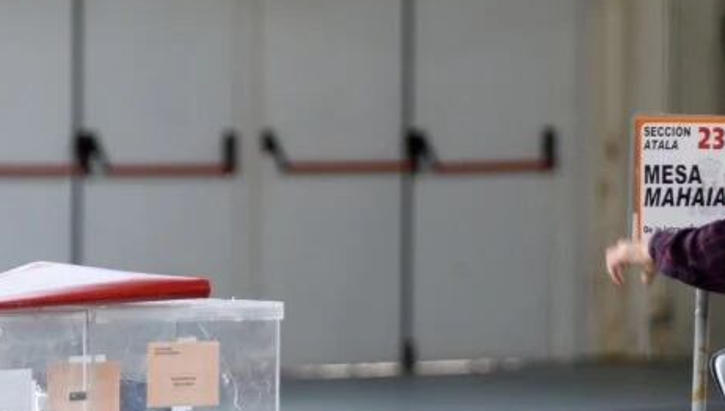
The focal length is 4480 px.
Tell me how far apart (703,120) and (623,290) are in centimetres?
1733

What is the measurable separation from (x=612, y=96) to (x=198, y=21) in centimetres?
300

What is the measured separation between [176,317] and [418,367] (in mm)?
17160

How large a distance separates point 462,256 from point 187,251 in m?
1.82

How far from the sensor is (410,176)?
2542cm

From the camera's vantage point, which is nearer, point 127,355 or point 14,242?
point 127,355

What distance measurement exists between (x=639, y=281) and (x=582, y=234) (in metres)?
0.43

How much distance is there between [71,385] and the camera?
8.12 meters

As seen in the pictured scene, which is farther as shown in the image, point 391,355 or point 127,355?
point 391,355

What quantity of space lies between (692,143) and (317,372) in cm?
1584

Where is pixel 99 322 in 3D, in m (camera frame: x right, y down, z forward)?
(-0.48, 0.21, 8.16)

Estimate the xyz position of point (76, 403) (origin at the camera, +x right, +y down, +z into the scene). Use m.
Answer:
(-0.52, 0.36, 8.14)

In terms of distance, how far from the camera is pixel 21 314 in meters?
8.05

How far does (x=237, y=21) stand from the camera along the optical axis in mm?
24591

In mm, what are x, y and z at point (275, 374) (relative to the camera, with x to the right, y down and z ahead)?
(-166, 321, 8534)

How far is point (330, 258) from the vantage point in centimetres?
2515

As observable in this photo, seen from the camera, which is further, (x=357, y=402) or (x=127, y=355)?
(x=357, y=402)

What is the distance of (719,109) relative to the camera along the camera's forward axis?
85.1ft

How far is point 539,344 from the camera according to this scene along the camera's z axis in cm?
2603

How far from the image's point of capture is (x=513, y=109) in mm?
25803

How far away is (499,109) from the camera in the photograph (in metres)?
25.7
